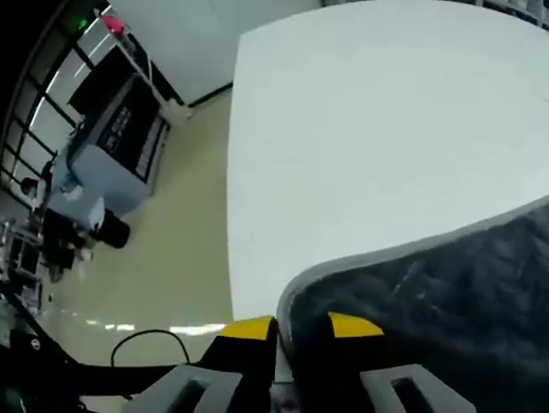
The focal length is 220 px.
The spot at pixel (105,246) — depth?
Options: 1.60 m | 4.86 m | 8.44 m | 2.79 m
1.60 m
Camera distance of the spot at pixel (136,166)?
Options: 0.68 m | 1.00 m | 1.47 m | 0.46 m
1.47 m
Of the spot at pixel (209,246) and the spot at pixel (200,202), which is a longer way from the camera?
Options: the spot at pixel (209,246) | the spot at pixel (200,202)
the spot at pixel (200,202)
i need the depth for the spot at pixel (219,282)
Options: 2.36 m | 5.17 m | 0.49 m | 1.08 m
1.08 m
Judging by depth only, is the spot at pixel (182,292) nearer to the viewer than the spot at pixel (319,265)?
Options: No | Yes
No
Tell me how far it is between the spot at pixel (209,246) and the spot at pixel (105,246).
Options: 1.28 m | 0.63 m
1.28 m
